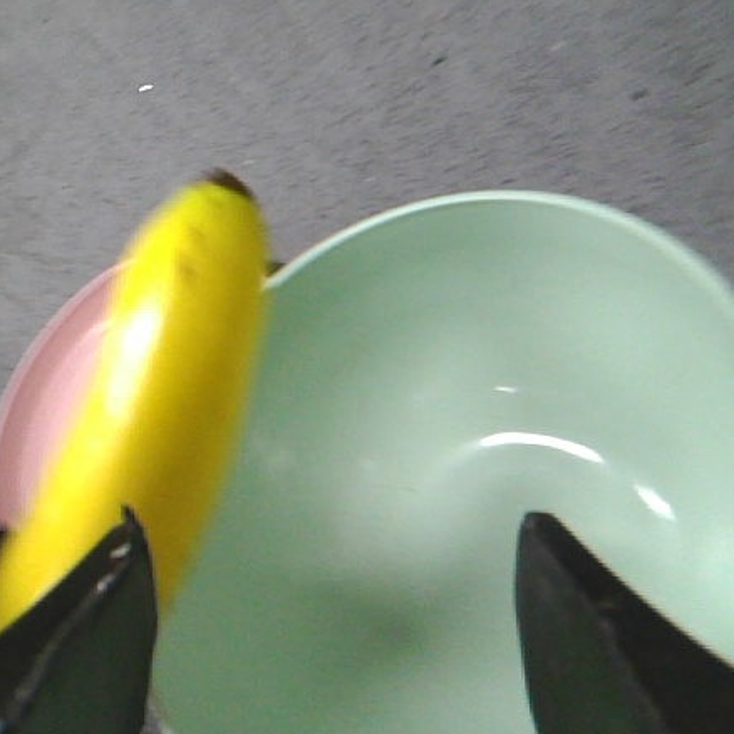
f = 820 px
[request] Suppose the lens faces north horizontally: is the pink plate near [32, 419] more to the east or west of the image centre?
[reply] west
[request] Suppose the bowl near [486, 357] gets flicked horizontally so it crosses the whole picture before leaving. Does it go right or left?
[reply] left
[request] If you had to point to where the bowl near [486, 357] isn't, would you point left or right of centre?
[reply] left
